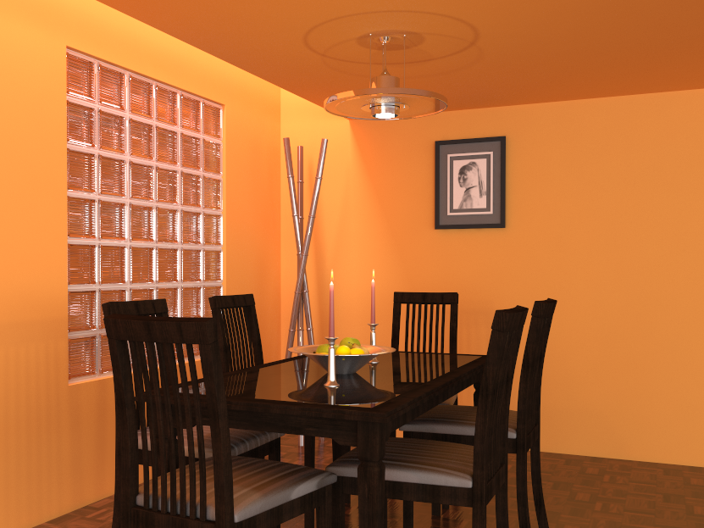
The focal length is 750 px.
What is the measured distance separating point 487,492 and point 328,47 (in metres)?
1.71

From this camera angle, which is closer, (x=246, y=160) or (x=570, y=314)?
(x=570, y=314)

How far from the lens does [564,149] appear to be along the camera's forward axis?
369cm

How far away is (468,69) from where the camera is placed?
3097mm

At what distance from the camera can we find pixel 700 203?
11.4ft

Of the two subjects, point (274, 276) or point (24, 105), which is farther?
point (274, 276)

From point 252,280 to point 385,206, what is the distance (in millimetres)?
815

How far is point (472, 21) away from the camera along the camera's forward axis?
251 cm

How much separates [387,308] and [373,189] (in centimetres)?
64

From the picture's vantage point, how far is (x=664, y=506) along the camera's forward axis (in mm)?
2861

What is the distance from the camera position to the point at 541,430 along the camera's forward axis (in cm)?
372

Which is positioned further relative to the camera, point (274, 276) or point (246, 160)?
point (274, 276)

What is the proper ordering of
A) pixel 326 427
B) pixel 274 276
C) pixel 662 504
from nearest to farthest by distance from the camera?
pixel 326 427, pixel 662 504, pixel 274 276

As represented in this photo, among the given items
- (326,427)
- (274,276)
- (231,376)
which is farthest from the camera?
(274,276)

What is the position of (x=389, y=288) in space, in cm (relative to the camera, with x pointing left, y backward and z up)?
(-20, -402, -13)

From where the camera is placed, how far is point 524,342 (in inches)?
148

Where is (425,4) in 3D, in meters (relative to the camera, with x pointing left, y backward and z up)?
(-0.23, -2.35, 0.80)

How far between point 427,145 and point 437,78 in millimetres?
730

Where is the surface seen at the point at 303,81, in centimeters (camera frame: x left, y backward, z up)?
(21, -328, 79)

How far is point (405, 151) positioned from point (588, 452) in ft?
5.80

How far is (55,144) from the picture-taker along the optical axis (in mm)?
2680

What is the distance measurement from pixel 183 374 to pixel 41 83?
1583 mm

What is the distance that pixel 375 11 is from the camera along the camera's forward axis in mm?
2405
